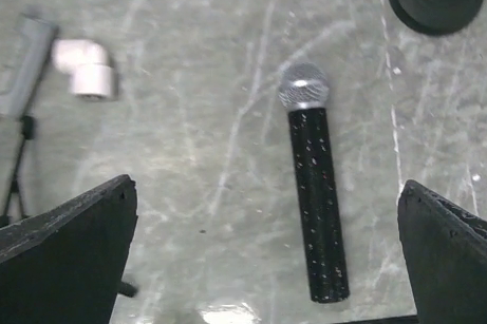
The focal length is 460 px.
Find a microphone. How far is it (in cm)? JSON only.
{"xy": [304, 88], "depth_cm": 45.2}
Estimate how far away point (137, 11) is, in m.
0.470
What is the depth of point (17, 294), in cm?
8.2
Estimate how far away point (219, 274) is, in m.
0.449
